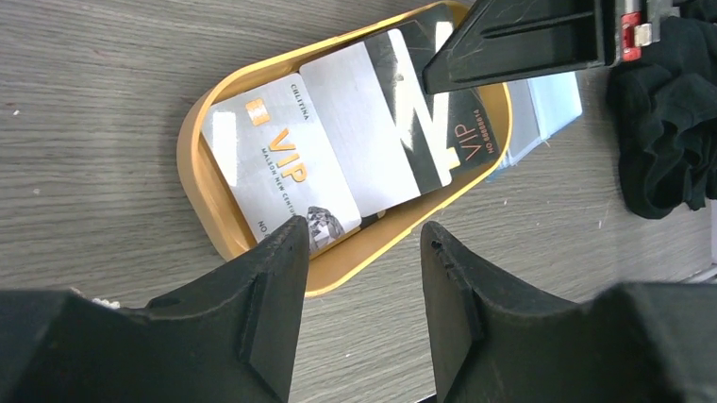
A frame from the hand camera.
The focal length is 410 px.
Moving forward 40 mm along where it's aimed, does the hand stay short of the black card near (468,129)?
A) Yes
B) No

A

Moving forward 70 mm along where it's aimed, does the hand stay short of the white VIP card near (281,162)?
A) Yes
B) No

B

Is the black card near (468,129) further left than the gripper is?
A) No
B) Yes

A

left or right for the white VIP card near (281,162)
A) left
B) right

A

